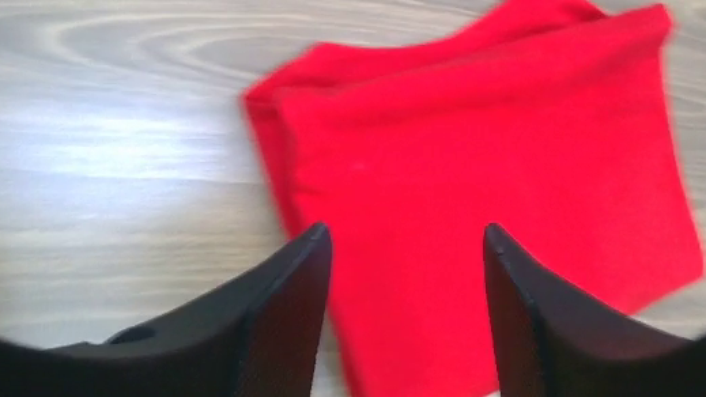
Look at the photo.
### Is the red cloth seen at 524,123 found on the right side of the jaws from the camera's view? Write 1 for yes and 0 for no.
1

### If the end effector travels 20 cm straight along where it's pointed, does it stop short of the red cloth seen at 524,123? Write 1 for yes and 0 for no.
0

